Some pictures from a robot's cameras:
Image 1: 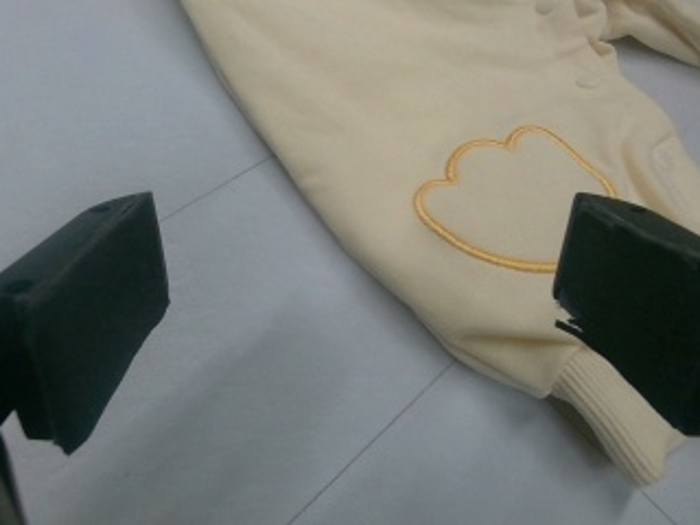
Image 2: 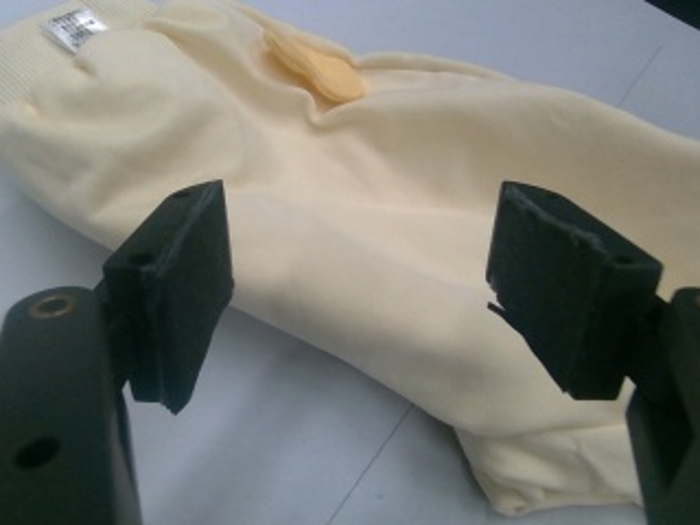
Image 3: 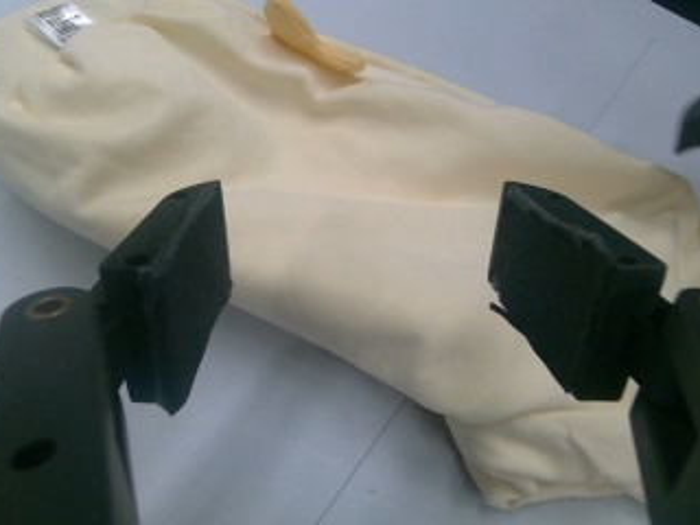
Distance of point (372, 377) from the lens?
18 centimeters from the camera.
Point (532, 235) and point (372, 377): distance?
Around 10 centimeters.
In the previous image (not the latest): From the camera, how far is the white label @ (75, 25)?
16 centimeters from the camera.
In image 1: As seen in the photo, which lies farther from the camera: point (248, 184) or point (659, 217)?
I'd go with point (248, 184).
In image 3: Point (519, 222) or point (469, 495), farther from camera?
Point (469, 495) is farther.
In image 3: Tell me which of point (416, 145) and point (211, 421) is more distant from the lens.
Point (416, 145) lies farther out.
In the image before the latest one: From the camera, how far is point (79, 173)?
The depth is 14 centimeters.
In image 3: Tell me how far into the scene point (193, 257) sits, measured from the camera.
I'd estimate 9 centimeters.
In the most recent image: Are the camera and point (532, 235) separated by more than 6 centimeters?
yes
